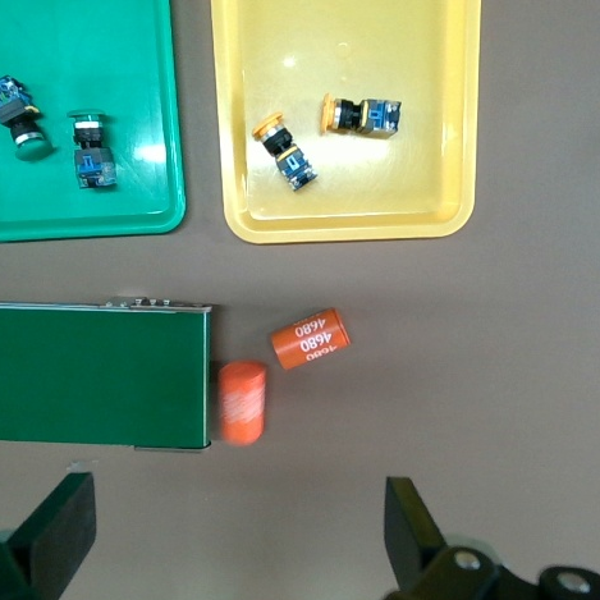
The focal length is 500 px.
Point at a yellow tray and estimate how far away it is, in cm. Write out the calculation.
Position in the image: (287, 51)
Opposite edges: (219, 121), (475, 121)
Apparent size = 475 - 219 = 256 px
True size: about 26.6 cm
Depth = focal length * true size / apparent size = 500 * 26.6 / 256 = 52.0 cm
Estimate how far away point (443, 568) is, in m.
0.102
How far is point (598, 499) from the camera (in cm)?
60.7
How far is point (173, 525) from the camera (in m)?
0.628
